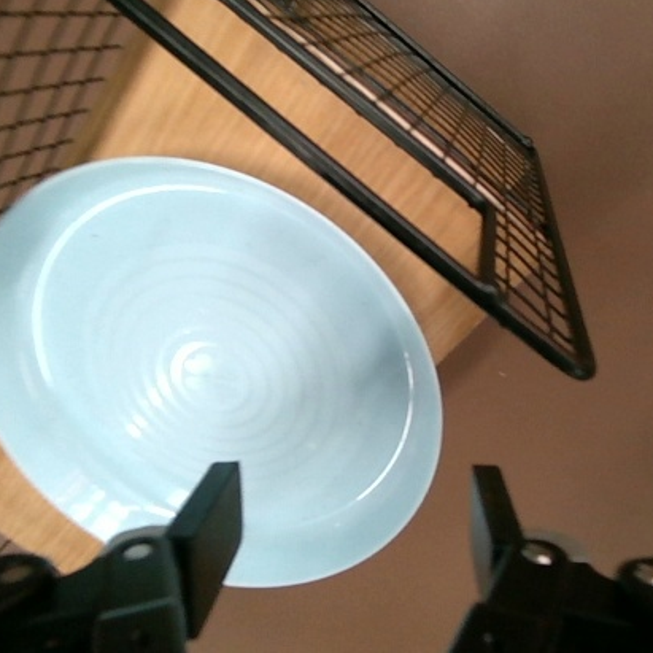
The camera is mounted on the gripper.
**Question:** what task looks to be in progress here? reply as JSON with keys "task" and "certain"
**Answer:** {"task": "possibly picking up or placing a dish near a wire rack", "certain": false}

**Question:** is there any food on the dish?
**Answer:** No, it's empty.

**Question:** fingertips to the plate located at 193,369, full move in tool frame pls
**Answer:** left 0.070 m, up 0.013 m and forward 0.080 m

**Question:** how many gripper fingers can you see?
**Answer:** Two

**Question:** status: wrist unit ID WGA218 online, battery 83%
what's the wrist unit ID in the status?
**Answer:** The wrist unit ID is WGA218.

